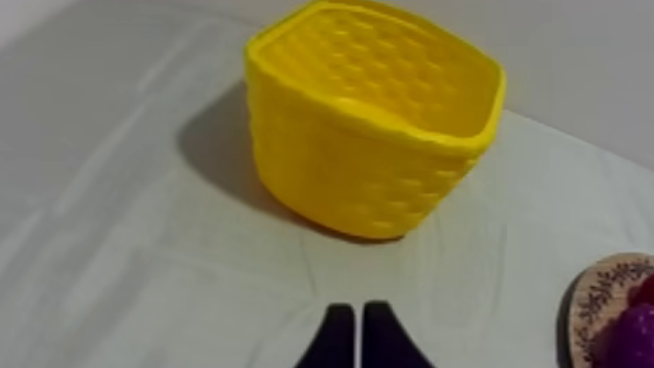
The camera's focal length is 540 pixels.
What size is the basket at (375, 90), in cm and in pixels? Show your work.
True size ≈ 17.8 cm
Edges: (247, 59), (468, 170)
Size in the image = √((468 - 247)² + (170 - 59)²) = 247 px
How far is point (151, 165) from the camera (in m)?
0.435
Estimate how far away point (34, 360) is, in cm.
26.6
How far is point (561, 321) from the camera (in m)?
0.417
